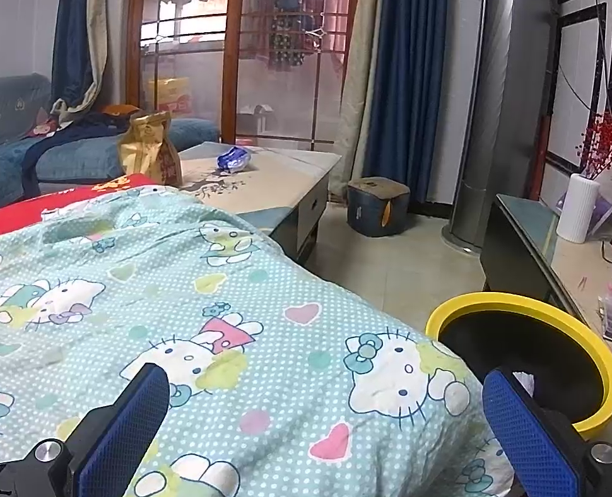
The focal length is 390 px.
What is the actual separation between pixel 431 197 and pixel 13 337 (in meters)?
2.257

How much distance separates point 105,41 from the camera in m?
2.196

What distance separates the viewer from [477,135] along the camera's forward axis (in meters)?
1.720

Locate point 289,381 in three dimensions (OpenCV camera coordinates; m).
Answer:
(-0.013, 0.096, 0.270)

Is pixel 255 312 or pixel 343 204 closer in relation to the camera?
pixel 255 312

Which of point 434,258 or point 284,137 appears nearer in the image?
point 434,258

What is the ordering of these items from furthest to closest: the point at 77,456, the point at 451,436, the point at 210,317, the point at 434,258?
the point at 434,258 → the point at 210,317 → the point at 451,436 → the point at 77,456

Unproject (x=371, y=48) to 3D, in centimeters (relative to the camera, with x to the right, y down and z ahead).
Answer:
(34.0, -108.9, 188.2)

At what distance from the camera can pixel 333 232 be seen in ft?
6.526

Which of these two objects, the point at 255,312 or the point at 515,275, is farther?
the point at 515,275

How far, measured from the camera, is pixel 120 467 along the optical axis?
0.238ft

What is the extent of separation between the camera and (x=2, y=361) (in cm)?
24.5

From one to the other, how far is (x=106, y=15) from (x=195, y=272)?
2.814 metres

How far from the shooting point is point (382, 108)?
2018mm

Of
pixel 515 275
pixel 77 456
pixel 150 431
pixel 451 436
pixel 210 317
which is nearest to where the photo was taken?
pixel 77 456

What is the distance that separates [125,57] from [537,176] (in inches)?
110.48

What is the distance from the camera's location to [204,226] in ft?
1.631

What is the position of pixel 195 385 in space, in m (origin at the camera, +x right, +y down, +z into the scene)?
(-0.082, 0.099, 0.263)

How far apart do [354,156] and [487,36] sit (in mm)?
1001

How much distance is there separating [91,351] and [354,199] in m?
1.794

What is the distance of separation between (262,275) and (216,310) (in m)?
0.075

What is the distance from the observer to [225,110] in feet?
8.139

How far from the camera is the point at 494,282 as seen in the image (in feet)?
4.033
